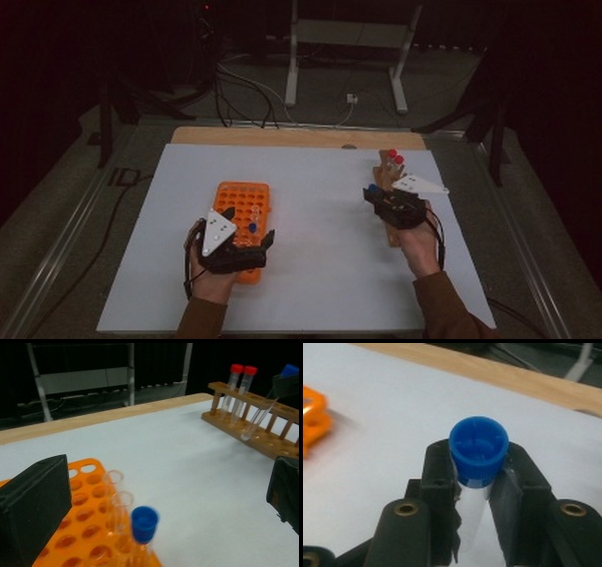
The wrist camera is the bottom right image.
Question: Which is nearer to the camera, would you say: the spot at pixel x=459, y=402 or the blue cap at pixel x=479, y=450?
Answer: the blue cap at pixel x=479, y=450

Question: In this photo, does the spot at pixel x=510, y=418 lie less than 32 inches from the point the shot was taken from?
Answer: yes

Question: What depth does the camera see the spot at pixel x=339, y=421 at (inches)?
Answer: 13.8 inches

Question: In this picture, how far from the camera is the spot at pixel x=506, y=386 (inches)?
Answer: 16.9 inches

